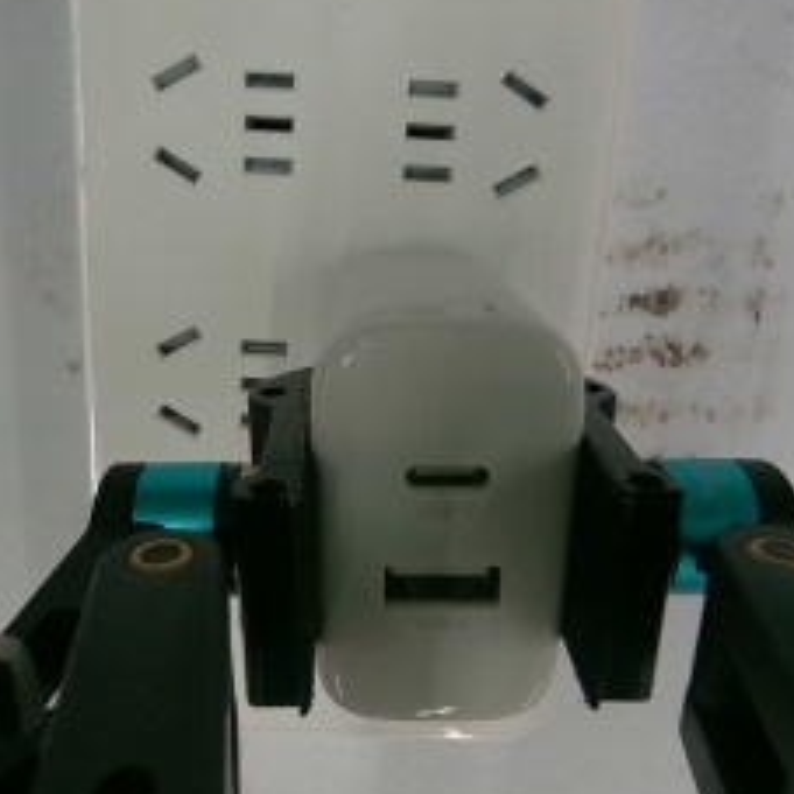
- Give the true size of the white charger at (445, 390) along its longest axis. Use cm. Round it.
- It's 7 cm long.
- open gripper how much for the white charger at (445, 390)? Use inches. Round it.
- Best guess: 1 in.
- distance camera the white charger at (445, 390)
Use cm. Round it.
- I'd estimate 9 cm.
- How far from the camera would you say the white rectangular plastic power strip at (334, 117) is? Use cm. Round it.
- Somewhere near 12 cm.
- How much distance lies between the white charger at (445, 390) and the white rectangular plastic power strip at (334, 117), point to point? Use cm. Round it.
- About 5 cm, straight-line.
